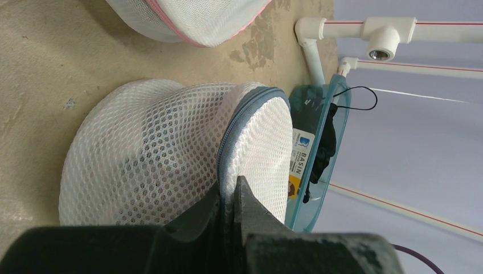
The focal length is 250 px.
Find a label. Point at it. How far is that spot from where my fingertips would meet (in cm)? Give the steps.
Where the fingertips would meet: at (232, 180), depth ≈ 14.8 cm
Label: at (302, 138), depth ≈ 44.4 cm
Ahead = object depth − fingertip depth = 44.4 − 14.8 = 29.6 cm
Right of the fingertips ≈ 11.2 cm
Down from the fingertips ≈ -2.7 cm
Distance = √(ahead² + right² + down²) = √(29.6² + 11.2² + (-2.7)²) = 31.8 cm
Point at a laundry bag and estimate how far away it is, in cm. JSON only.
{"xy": [170, 138], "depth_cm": 13.9}
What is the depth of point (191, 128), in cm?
14.1
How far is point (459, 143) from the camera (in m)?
0.69
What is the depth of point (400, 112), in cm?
78.0
